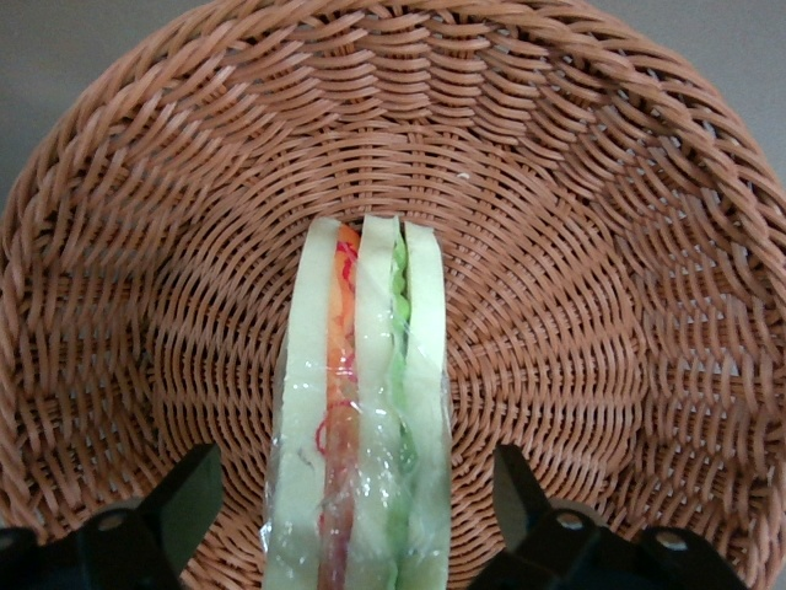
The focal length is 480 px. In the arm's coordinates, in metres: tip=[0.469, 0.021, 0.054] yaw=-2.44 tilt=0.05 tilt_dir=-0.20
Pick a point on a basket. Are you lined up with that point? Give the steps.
Basket: at (602, 203)
Going straight down, the gripper lands at: (361, 454)
Error right in the image ≈ 0.094 m
Error up in the image ≈ 0.086 m
Image right, in the arm's axes = (cos(yaw), sin(yaw)) = (cos(-2.44), sin(-2.44)) = (-0.764, -0.645)
Image up, in the arm's axes = (-sin(yaw), cos(yaw)) = (0.645, -0.764)
Move = error right × image right + error up × image up = 0.094 × (-0.764, -0.645) + 0.086 × (0.645, -0.764) = (-0.016, -0.126) m
Target = tip + move = (0.469, 0.021) + (-0.016, -0.126) = (0.453, -0.105) m
Length of the move = √((-0.016)² + (-0.126)²) = 0.127 m
Lined up (within 0.02 m)? 0.127 ≥ 0.02, so no
